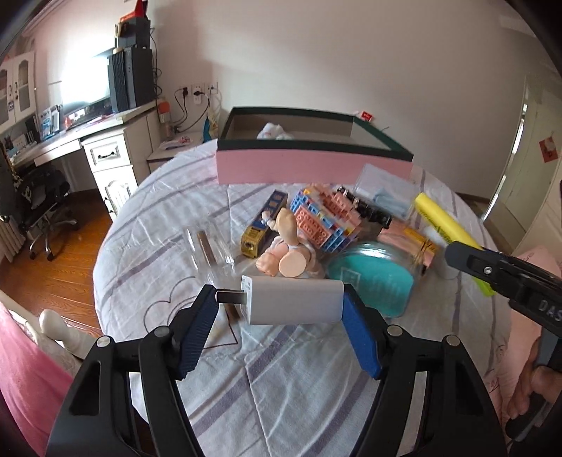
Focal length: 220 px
The camera's distance to pixel [176, 88] is greater than its distance to pixel [328, 313] by 38.2 inches.
In this photo, of pixel [221, 344] and pixel [283, 47], the one closer to the camera is pixel [221, 344].
The image puts pixel [442, 108] at a depth of 48.2 inches.
The z-distance from the camera to pixel [395, 69] is 41.7 inches.
